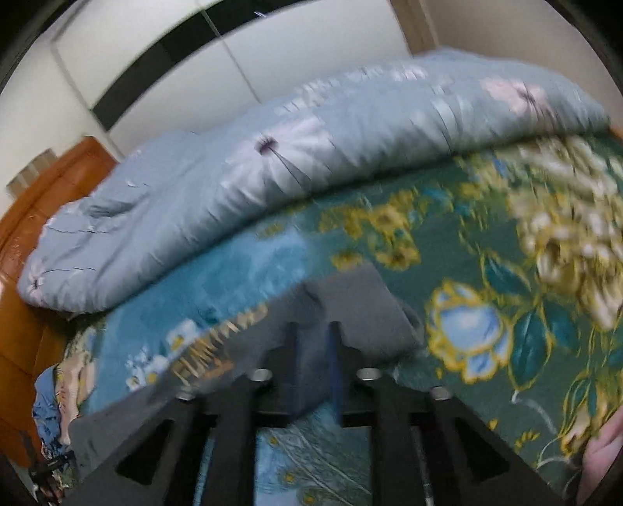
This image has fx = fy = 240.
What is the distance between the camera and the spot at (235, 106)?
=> 118.6 cm
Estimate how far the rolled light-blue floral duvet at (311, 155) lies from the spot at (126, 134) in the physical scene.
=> 173.3 cm
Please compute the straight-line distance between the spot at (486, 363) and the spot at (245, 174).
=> 36.6 cm
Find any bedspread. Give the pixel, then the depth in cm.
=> (486, 241), 18.5 cm
